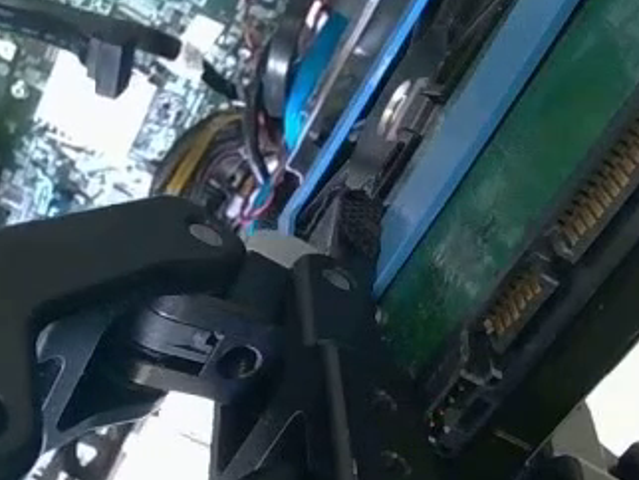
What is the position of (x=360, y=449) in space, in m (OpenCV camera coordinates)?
(0.004, 0.022, 0.079)

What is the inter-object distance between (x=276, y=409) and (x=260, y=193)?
0.213 m

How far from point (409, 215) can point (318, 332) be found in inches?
1.55

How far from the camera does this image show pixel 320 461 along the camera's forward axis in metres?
0.080

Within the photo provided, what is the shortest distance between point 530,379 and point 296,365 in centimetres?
3.0

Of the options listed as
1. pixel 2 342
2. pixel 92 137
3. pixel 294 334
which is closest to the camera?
pixel 2 342

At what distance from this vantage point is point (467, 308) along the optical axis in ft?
0.348

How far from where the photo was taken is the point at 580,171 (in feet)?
0.313

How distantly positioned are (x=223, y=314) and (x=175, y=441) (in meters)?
0.195

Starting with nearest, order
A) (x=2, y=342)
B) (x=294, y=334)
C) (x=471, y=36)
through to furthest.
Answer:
(x=2, y=342) < (x=294, y=334) < (x=471, y=36)

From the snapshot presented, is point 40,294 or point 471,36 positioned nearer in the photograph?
point 40,294

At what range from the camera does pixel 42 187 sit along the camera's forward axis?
402mm

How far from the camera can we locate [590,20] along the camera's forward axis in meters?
0.106

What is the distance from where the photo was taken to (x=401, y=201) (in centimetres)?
13.7

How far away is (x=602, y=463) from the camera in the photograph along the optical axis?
109 millimetres

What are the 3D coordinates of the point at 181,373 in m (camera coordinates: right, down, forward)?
(-0.018, 0.018, 0.103)

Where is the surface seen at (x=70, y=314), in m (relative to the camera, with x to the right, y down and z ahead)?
(-0.027, 0.008, 0.086)

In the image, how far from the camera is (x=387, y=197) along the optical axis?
0.485 ft

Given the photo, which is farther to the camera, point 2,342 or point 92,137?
point 92,137

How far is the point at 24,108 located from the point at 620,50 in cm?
34.0

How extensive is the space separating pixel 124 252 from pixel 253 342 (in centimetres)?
2.1

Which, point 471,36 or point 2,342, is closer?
point 2,342

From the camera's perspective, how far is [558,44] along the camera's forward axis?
0.112 meters
